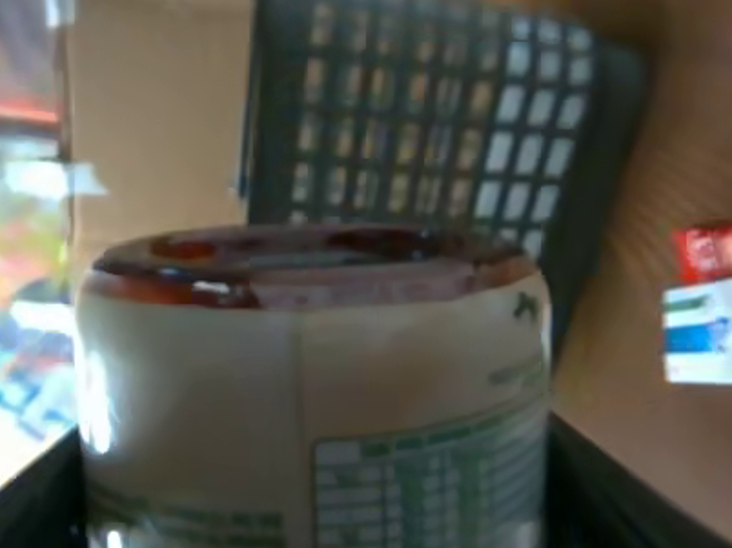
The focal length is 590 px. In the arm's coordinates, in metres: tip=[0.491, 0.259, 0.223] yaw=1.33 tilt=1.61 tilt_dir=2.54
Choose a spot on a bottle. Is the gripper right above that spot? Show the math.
Bottle: at (308, 401)
Where the gripper would land: right of the picture
Error right in the picture ~ 0.021 m (measured in the arm's xy plane; from this camera angle, the point appears left of the landing spot)
Error up in the picture ~ -0.033 m
Picture right, in the arm's axes = (cos(yaw), sin(yaw)) = (cos(1.33), sin(1.33)) = (0.238, 0.971)
Picture up, in the arm's axes = (-sin(yaw), cos(yaw)) = (-0.971, 0.238)
Move = error right * picture right + error up * picture up = 0.021 * (0.238, 0.971) + (-0.033) * (-0.971, 0.238) = (0.037, 0.013) m
Goal = tip + move = (0.491, 0.259) + (0.037, 0.013) = (0.528, 0.272) m
Distance to move = sqrt(0.037**2 + 0.013**2) = 0.039 m
Lined up (within 0.02 m)? 0.039 >= 0.02, so no
